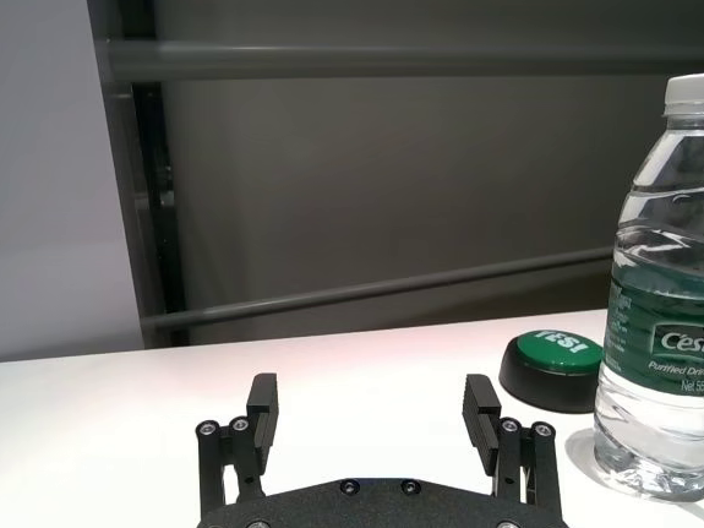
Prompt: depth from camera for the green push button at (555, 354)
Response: 14.6 in, roughly.

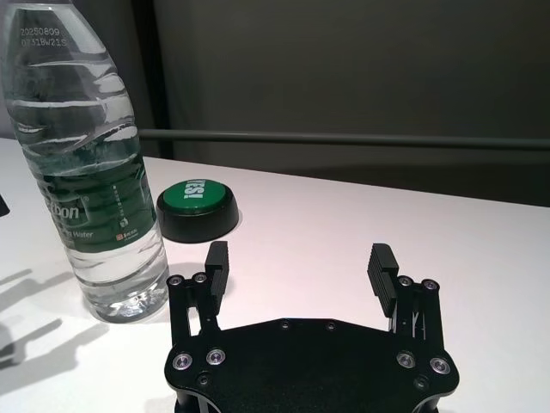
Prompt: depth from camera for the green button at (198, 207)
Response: 12.9 in, roughly.

